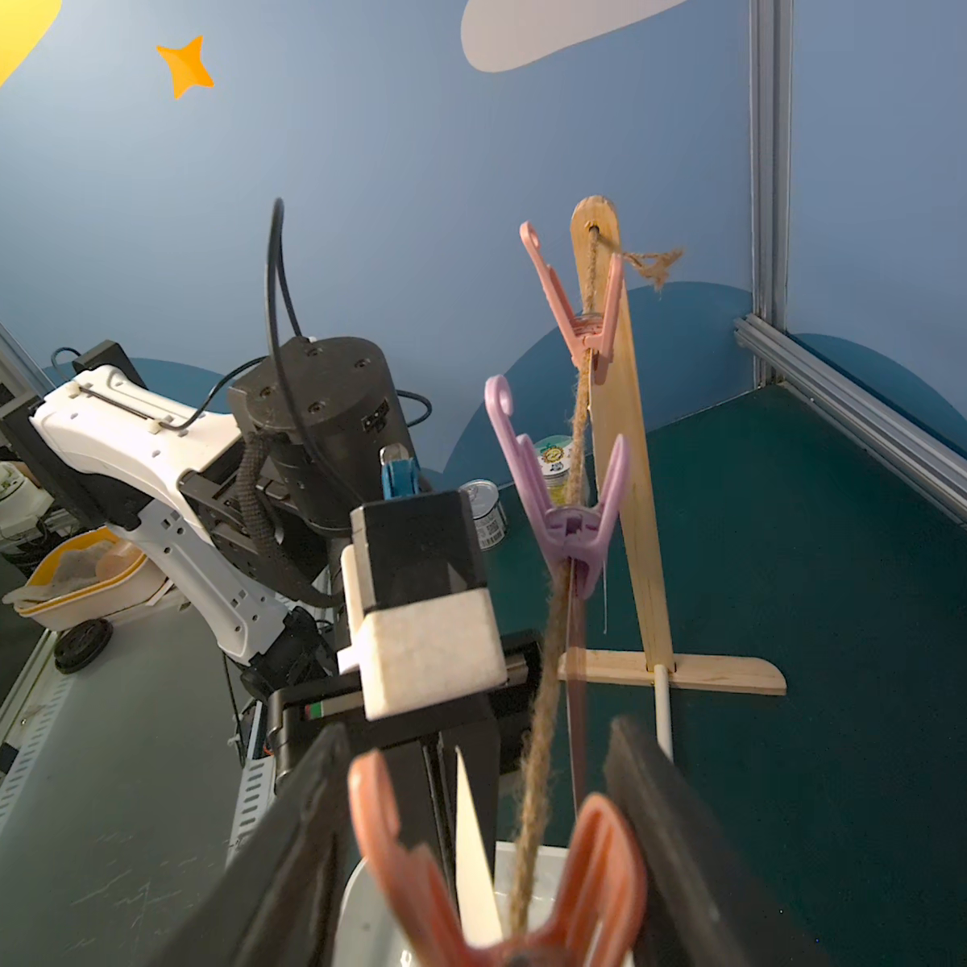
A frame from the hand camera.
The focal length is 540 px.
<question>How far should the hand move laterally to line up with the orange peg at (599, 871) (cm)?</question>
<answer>right: 1.9</answer>
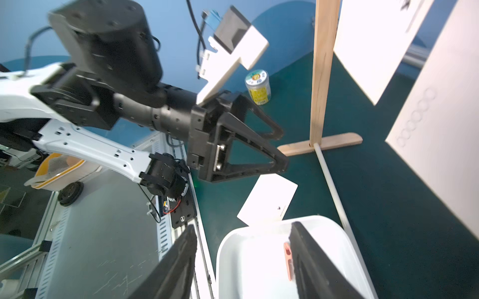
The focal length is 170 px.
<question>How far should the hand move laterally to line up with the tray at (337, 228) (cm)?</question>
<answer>right: 17.9</answer>
